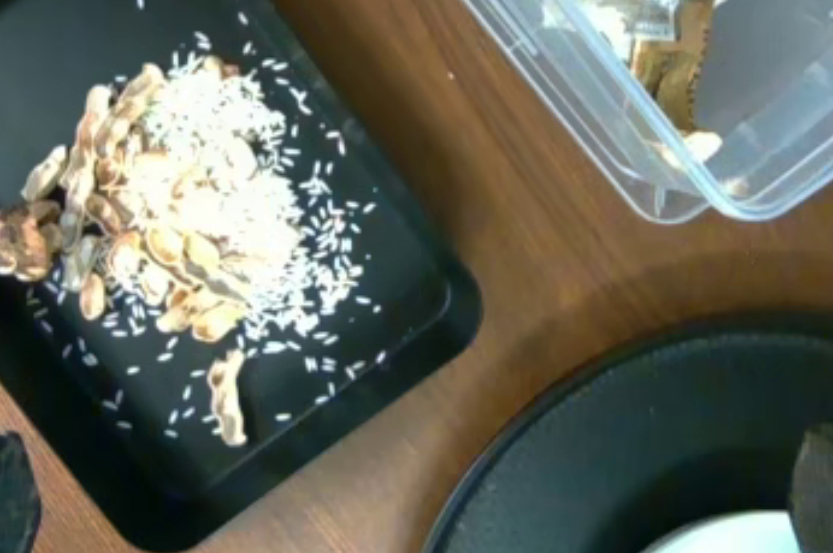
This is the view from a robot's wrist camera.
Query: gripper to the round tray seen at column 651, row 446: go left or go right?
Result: right
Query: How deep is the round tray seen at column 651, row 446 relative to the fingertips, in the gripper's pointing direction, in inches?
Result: roughly 8.7 inches
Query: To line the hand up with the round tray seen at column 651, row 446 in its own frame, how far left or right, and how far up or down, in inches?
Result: right by 4.6 inches, then down by 8.2 inches
